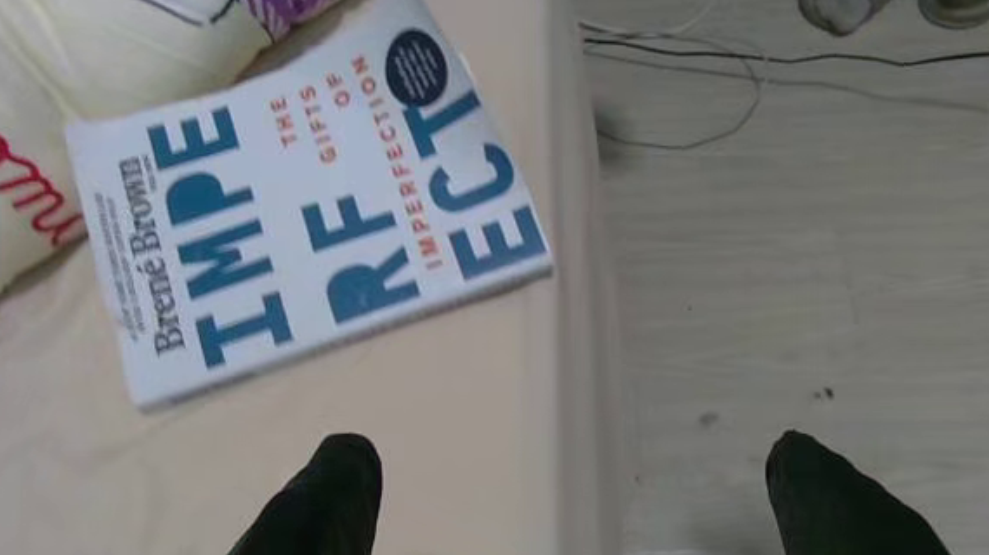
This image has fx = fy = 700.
### check: width of the book < 9.7 cm? Answer in JSON.
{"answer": false}

### How far into the scene is the book, counting from the camera? Answer in cm. No need to be exact. Answer in JSON.
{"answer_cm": 34}

